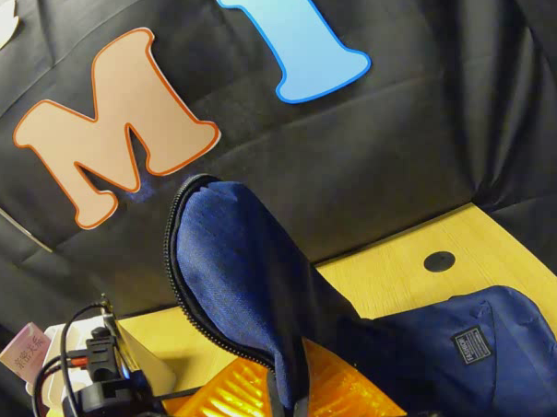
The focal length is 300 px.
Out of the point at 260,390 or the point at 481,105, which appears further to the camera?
the point at 481,105

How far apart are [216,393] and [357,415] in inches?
1.93

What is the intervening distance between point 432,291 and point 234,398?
0.381 meters

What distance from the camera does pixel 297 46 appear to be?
36.7 centimetres

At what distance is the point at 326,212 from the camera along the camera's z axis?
1.617 ft

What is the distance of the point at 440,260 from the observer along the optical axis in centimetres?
41.5

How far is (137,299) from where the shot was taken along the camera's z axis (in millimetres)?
660

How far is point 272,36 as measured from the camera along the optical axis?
36.0 cm

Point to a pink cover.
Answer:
(24, 351)

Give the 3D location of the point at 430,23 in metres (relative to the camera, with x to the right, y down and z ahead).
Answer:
(0.232, -0.336, 0.332)

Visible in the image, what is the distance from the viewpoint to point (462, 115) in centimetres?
40.2

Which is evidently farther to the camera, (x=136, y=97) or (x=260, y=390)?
(x=136, y=97)

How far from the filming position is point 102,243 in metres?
0.544

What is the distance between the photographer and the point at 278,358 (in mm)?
93

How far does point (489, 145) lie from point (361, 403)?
0.530 meters

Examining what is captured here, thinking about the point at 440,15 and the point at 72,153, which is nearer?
the point at 440,15

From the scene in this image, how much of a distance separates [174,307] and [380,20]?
82.1 cm

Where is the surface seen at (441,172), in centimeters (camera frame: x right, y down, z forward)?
(28.3, -7.4, 45.7)
